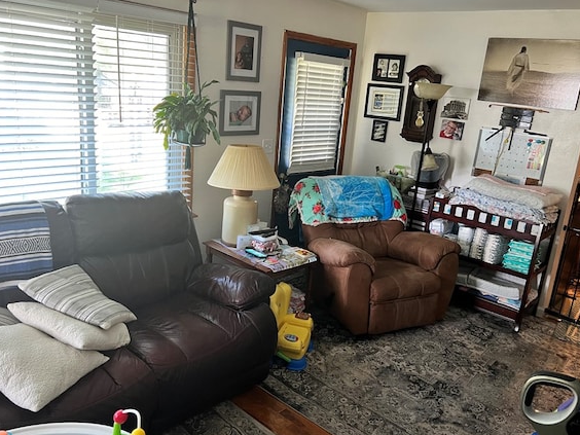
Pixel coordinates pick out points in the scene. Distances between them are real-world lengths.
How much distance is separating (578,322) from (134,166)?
11.9 feet

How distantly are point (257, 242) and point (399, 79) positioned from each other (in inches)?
87.8

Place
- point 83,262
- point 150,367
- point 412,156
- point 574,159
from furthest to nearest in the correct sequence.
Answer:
point 412,156
point 574,159
point 83,262
point 150,367

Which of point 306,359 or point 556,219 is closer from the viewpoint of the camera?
point 306,359

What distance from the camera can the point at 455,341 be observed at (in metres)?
3.38

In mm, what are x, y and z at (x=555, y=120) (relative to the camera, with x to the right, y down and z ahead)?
(2056, -748, 3614)

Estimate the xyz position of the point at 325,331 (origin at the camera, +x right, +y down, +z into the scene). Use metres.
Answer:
(0.25, 0.81, 3.39)

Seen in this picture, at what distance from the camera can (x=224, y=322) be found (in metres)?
2.49

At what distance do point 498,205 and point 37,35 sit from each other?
127 inches

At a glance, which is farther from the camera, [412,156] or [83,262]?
[412,156]

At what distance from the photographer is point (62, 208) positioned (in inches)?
98.3

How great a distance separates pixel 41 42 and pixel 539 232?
3425 millimetres

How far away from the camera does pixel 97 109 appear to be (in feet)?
9.35

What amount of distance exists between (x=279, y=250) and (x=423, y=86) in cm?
180

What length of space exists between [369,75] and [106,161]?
2.69 meters

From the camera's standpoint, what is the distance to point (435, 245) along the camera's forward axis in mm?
3553

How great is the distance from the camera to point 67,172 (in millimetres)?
2792

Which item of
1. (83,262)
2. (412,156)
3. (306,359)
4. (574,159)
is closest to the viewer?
(83,262)

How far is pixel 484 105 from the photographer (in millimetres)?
3930

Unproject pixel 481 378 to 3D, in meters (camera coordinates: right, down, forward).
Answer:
(1.20, 1.01, 2.95)

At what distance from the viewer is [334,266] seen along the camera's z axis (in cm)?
326

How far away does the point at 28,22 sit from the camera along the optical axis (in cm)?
245

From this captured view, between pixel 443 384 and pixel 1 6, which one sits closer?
pixel 1 6
